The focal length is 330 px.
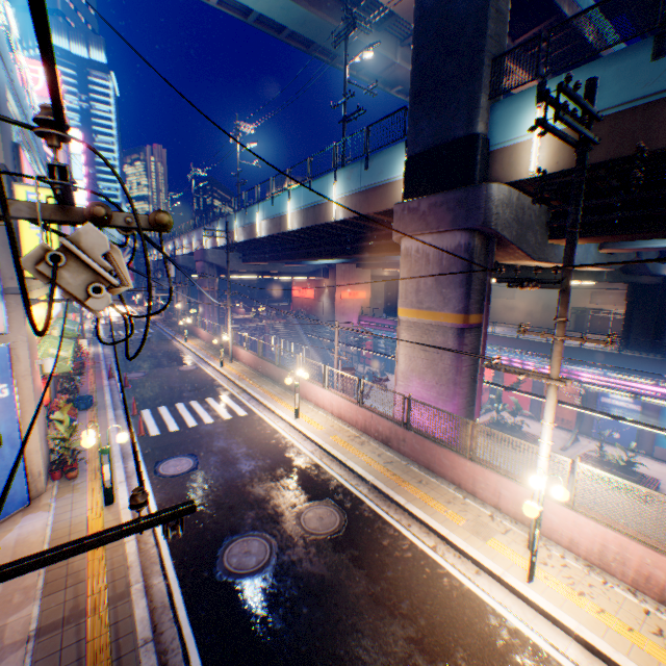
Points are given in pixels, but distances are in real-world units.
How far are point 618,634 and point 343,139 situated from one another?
1899 cm

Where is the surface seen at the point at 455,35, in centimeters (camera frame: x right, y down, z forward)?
(399, -969, 1086)

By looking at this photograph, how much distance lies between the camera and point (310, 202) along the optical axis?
1969 centimetres

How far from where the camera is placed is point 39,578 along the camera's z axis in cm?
685

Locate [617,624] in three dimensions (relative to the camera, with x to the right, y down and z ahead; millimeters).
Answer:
(5248, 5383, 6141)

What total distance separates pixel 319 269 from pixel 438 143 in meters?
33.5

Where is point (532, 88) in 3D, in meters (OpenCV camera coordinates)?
(5.83, -7.14, 9.74)

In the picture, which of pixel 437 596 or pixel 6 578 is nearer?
pixel 6 578

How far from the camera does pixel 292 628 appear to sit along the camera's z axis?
6.18 metres

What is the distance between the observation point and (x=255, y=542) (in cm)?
815

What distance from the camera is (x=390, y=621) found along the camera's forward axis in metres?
6.33

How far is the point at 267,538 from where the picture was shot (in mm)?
8289

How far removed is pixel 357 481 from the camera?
10.7 metres

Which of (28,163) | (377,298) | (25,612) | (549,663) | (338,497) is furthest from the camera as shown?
(377,298)

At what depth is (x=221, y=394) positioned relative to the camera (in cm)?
1838

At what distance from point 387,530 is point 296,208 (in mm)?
18429

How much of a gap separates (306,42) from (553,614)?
35.6m

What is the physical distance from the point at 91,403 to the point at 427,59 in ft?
65.5

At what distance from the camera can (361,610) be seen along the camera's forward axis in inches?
257

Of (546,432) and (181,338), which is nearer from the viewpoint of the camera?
(546,432)

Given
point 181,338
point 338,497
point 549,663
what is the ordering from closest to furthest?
point 549,663 → point 338,497 → point 181,338

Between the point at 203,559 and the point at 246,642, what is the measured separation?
2262 mm

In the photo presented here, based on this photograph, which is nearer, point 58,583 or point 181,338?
point 58,583
